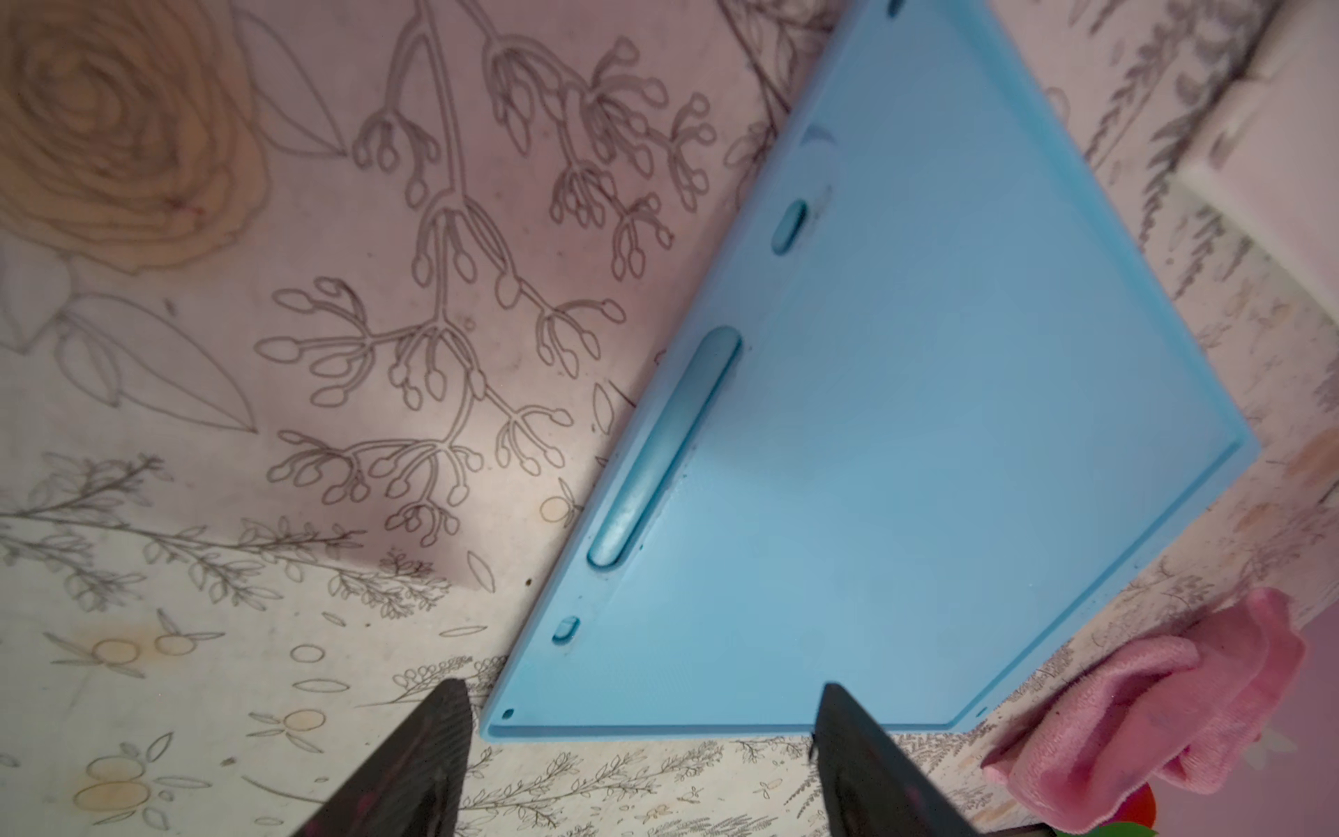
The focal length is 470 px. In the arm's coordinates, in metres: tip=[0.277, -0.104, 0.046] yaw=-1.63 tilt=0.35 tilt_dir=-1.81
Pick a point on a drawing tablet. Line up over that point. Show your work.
Drawing tablet: at (936, 425)
Where the gripper would land: (613, 577)
Gap right in the picture ≈ 0.098 m
Gap up in the picture ≈ 0.025 m
Picture right, in the arm's axes = (cos(yaw), sin(yaw)) = (cos(-1.63), sin(-1.63)) = (-0.059, -0.998)
Picture up, in the arm's axes = (-sin(yaw), cos(yaw)) = (0.998, -0.059)
Move = gap right × picture right + gap up × picture up = 0.098 × (-0.059, -0.998) + 0.025 × (0.998, -0.059) = (0.019, -0.099) m
Goal = tip + move = (0.277, -0.104) + (0.019, -0.099) = (0.296, -0.203) m
Distance to move = √(0.019² + (-0.099)²) = 0.101 m
Lined up to begin with (within 0.02 m)? 0.101 ≥ 0.02, so no
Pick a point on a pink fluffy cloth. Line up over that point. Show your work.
Pink fluffy cloth: at (1164, 713)
Where the gripper would land: (613, 577)
Gap right in the picture ≈ 0.345 m
Gap up in the picture ≈ -0.202 m
Picture right, in the arm's axes = (cos(yaw), sin(yaw)) = (cos(-1.63), sin(-1.63)) = (-0.059, -0.998)
Picture up, in the arm's axes = (-sin(yaw), cos(yaw)) = (0.998, -0.059)
Move = gap right × picture right + gap up × picture up = 0.345 × (-0.059, -0.998) + (-0.202) × (0.998, -0.059) = (-0.222, -0.332) m
Goal = tip + move = (0.277, -0.104) + (-0.222, -0.332) = (0.055, -0.436) m
Distance to move = √((-0.222)² + (-0.332)²) = 0.399 m
Lined up to begin with (within 0.02 m)? 0.399 ≥ 0.02, so no
